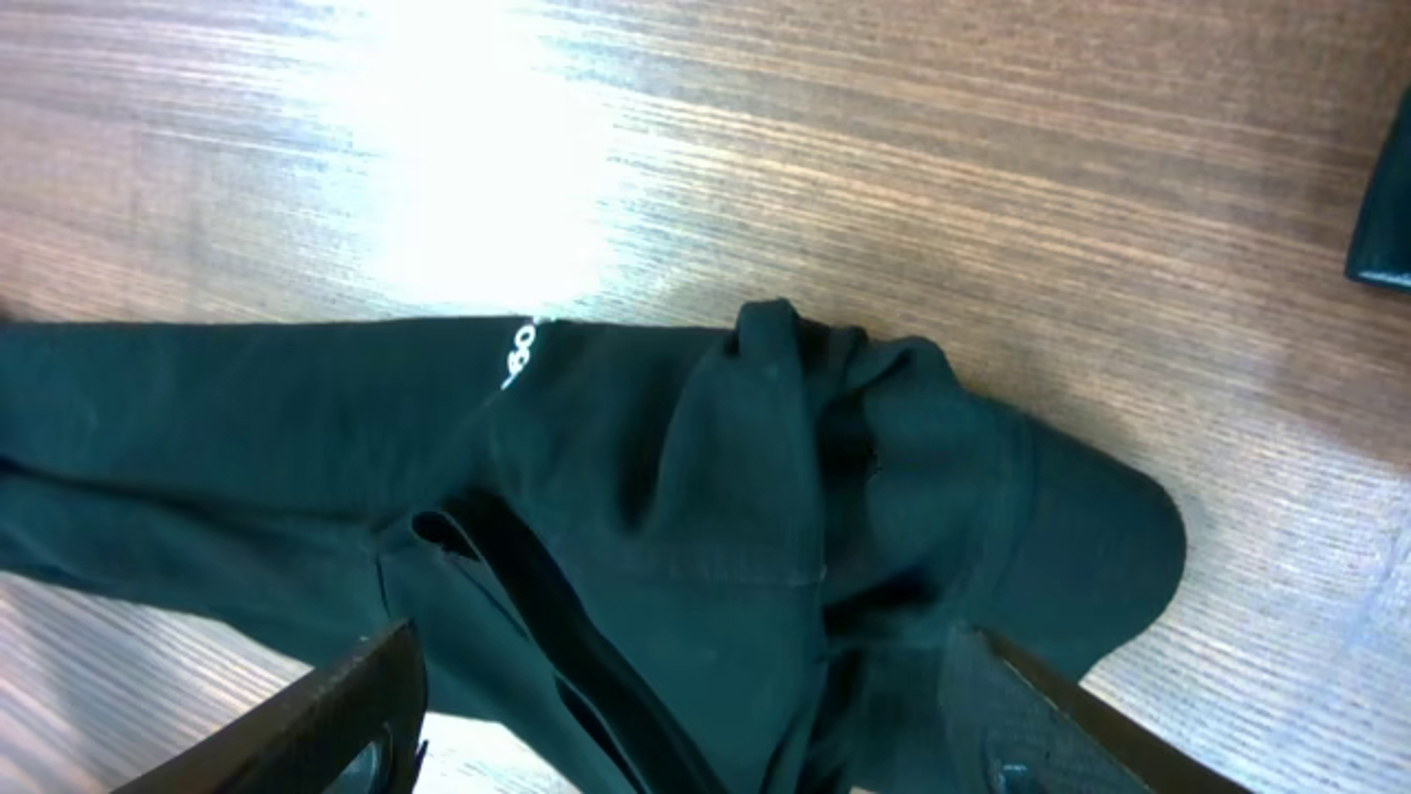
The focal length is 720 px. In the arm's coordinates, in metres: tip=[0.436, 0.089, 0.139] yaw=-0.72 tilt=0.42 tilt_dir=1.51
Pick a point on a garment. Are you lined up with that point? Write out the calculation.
Garment: pixel (684, 521)
Going straight down, the gripper lands at: (801, 489)
Offset right in the picture ≈ -0.033 m
Offset up in the picture ≈ -0.011 m
Picture right, in the arm's axes = (cos(yaw), sin(yaw)) = (cos(-0.72), sin(-0.72)) = (0.752, -0.659)
Picture up, in the arm's axes = (-sin(yaw), cos(yaw)) = (0.659, 0.752)
Move = offset right × picture right + offset up × picture up = -0.033 × (0.752, -0.659) + (-0.011) × (0.659, 0.752) = (-0.032, 0.013) m
Goal = tip + move = (0.436, 0.089) + (-0.032, 0.013) = (0.404, 0.102) m
Length of the move = √((-0.032)² + 0.013²) = 0.035 m
Lined up (within 0.02 m)? 0.035 ≥ 0.02, so no
